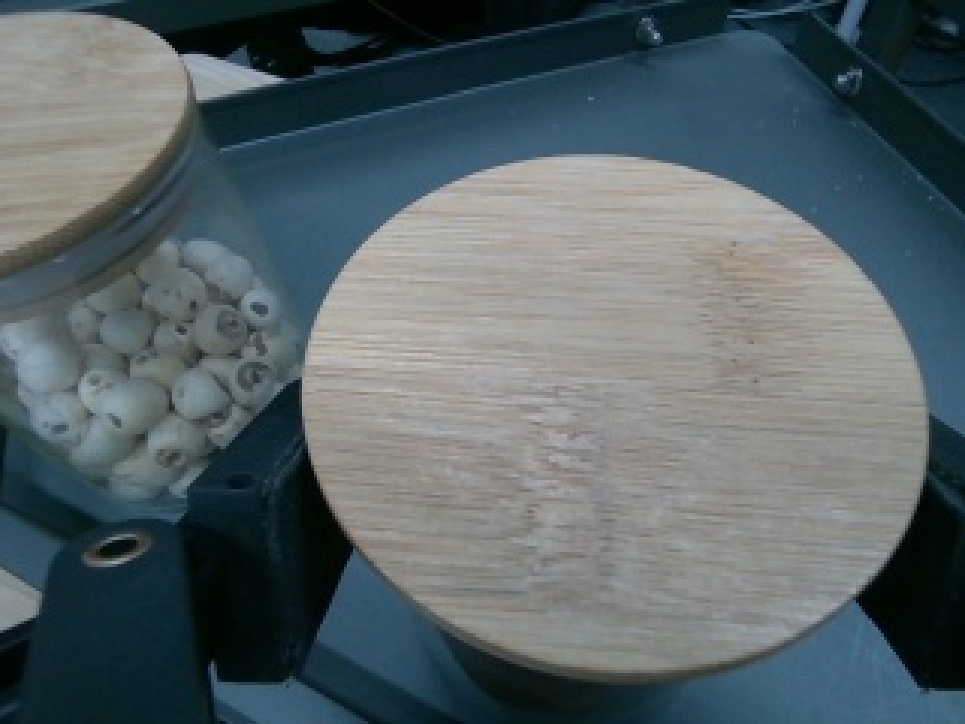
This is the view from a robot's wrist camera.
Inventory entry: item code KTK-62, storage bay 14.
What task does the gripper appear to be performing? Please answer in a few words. Grasping a lidded container
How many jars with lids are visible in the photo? There are two jars with lids visible.
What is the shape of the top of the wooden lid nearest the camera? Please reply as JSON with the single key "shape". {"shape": "round"}
Is the wooden lid at pixel (616, 408) small enough across to fit a 1.3 inches opening? Answer yes or no. No.
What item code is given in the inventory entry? KTK-62
